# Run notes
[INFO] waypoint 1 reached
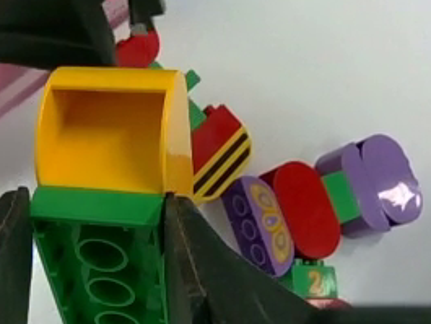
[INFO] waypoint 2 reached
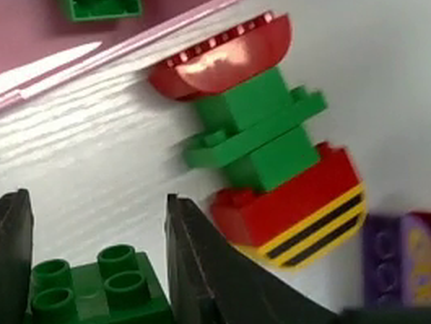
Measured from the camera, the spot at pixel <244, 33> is 11.2 inches away.
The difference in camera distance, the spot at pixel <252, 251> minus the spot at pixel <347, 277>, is -2.0 inches.
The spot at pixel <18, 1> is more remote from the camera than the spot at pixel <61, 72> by 2.2 inches.
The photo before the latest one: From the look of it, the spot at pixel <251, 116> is 17.7 inches from the camera.
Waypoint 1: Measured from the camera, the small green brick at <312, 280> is 15.7 inches away.
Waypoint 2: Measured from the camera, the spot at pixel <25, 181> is 10.5 inches away.
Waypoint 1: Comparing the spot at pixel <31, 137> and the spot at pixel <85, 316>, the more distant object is the spot at pixel <31, 137>.
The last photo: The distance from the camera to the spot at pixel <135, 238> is 11.4 inches.
